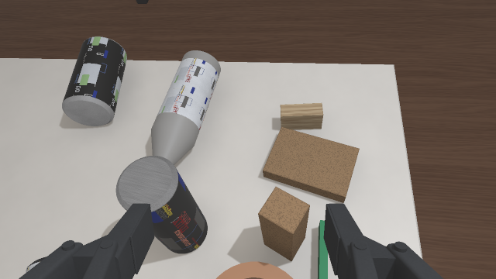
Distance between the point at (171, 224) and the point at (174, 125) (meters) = 0.141
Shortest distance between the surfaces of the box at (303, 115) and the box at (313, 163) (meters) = 0.006
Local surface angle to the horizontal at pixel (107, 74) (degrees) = 54
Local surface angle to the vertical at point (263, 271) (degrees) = 90
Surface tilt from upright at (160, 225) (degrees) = 0
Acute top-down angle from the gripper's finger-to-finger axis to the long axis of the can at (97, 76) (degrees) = 87
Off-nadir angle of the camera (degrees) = 33
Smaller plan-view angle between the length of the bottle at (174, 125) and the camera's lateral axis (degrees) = 77
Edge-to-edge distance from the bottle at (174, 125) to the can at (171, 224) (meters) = 0.031
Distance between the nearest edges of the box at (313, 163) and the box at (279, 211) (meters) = 0.048
